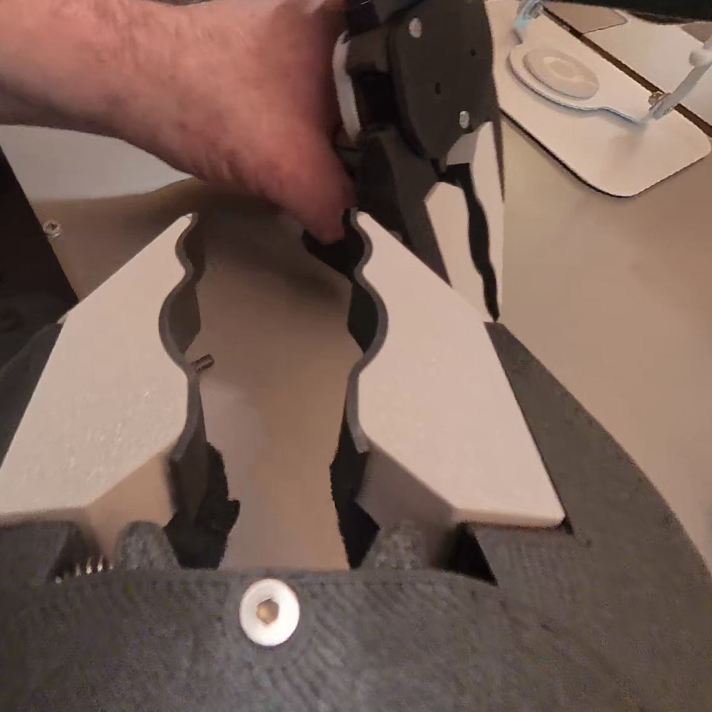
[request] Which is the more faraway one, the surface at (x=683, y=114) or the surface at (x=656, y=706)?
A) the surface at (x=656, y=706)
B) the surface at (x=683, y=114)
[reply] B)
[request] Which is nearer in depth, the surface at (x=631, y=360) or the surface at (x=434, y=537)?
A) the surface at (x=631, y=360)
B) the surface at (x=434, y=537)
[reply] B)
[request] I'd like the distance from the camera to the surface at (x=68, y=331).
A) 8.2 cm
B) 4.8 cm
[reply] A)
